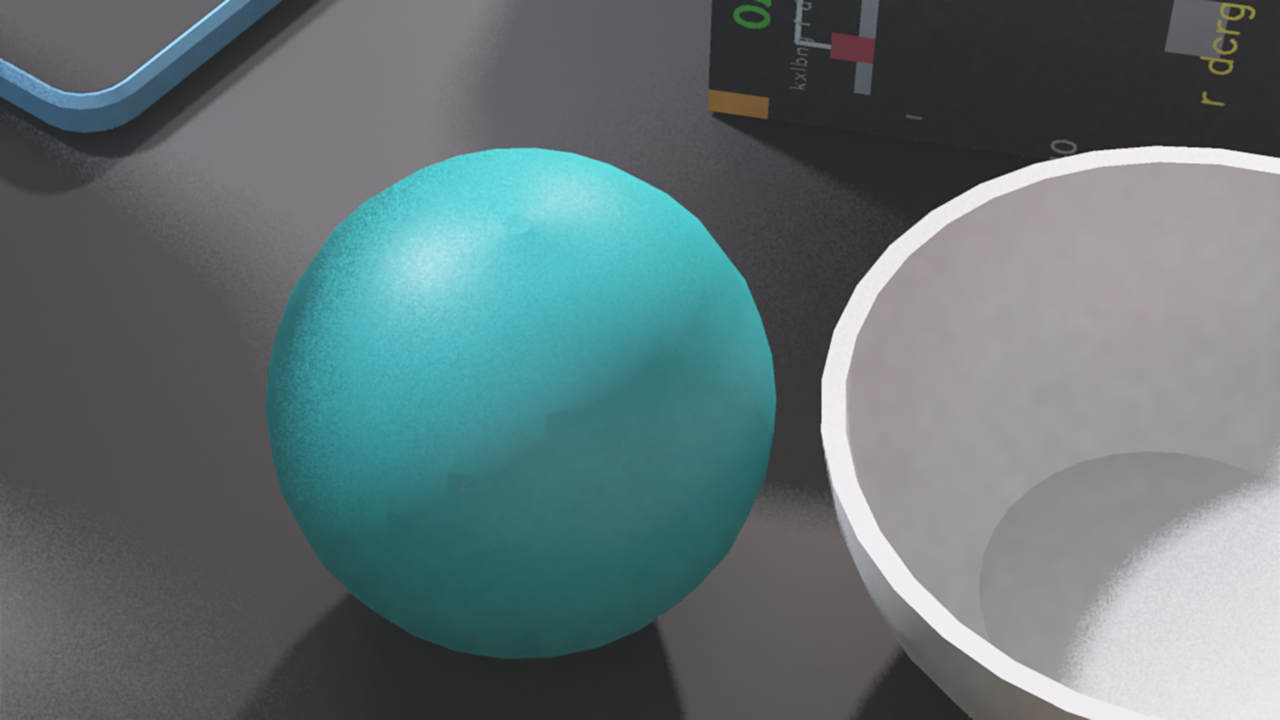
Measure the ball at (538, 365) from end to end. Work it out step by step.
True span ~ 6.5 cm
Endpoints: (403, 628), (636, 178)
Span in the image = sqrt((636 - 403)**2 + (628 - 178)**2) = 507 px
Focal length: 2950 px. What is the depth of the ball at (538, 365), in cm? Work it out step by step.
Depth = focal length * true span / span in the image = 2950 * 6.5 / 507 = 37.8 cm
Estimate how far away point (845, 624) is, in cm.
40.6
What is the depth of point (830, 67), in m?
0.46
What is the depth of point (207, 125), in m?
0.47
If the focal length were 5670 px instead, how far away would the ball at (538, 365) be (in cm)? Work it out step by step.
Depth = focal length * true span / span in the image = 5670 * 6.5 / 507 = 72.7 cm
